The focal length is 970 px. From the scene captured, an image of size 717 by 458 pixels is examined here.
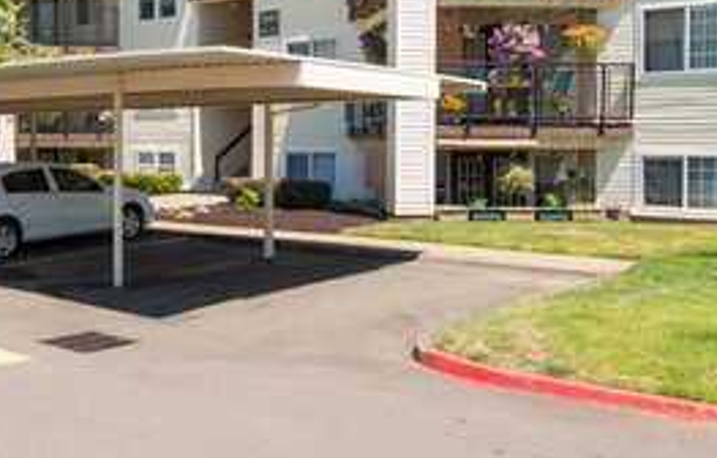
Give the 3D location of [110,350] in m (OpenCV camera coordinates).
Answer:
(-2.47, 1.21, 9.54)

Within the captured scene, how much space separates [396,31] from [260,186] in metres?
5.40

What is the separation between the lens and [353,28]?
84.1 ft

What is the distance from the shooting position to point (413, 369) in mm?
9342

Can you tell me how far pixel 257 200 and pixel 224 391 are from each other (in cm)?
1616

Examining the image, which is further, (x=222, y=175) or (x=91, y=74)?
(x=222, y=175)

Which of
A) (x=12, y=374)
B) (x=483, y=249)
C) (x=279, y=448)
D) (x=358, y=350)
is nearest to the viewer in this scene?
(x=279, y=448)

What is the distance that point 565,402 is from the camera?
27.8 feet

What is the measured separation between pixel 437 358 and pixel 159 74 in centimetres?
555

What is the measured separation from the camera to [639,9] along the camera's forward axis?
22.1m

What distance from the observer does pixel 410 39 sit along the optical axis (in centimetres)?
2176

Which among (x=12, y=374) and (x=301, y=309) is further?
(x=301, y=309)

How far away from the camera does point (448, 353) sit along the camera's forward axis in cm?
956

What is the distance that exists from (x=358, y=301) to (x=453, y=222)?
29.5 ft

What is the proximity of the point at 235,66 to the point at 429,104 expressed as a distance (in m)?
10.6

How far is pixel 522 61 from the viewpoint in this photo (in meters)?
21.8

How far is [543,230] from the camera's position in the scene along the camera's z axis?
784 inches

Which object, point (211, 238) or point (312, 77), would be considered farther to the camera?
point (211, 238)

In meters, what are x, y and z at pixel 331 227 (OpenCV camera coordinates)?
(-0.62, -0.05, 20.79)

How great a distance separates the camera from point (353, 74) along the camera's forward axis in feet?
41.2

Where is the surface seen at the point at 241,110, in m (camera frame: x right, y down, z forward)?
(-3.70, -3.73, 30.18)

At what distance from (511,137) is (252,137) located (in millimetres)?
9886

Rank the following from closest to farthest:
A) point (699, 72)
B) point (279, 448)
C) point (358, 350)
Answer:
point (279, 448)
point (358, 350)
point (699, 72)
